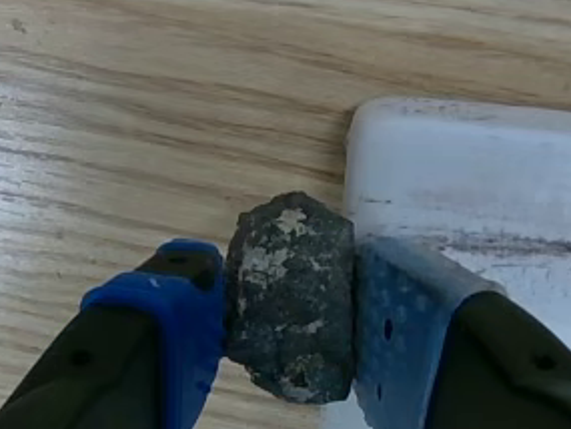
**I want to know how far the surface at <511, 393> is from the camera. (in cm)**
9.7 cm

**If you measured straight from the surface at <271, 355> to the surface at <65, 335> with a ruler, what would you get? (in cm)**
3.9 cm

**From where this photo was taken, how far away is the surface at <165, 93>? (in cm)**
13.1 cm

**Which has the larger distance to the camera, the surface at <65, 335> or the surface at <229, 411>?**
the surface at <229, 411>

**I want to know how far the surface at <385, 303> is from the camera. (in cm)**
12.3 cm

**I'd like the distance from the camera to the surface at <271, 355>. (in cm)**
13.1 cm

